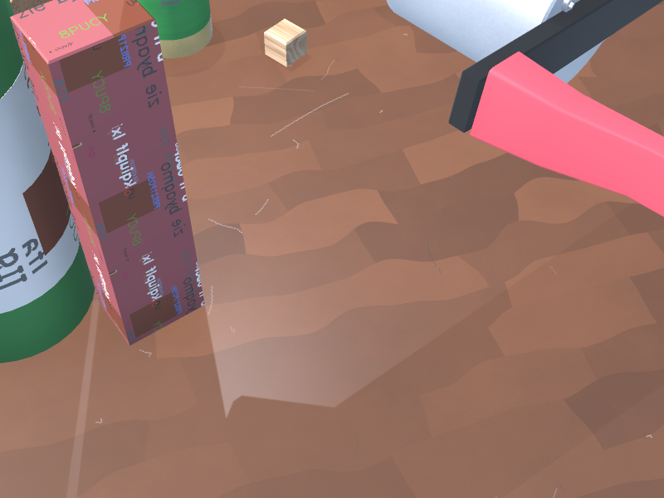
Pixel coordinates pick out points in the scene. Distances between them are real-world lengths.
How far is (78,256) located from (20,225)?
59mm

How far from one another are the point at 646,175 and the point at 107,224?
0.260m

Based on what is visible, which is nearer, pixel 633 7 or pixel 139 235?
pixel 633 7

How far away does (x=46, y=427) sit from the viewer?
463mm

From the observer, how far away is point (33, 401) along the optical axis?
472mm

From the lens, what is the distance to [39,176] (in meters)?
0.424

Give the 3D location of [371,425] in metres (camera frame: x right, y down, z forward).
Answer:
(0.019, 0.085, 0.464)

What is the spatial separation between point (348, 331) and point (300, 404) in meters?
0.049

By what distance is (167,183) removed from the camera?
16.89 inches

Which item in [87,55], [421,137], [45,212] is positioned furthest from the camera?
[421,137]

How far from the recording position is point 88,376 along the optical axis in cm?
48.1

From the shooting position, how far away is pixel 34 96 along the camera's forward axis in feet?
1.346

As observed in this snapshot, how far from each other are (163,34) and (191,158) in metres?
0.098

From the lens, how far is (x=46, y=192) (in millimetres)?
433

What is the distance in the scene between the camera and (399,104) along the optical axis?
1.996 ft

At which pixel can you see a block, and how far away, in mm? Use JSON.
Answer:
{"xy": [285, 42], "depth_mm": 616}

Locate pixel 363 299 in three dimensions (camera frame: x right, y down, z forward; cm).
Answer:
(1.7, 2.7, 51.1)

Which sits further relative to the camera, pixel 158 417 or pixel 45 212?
pixel 158 417
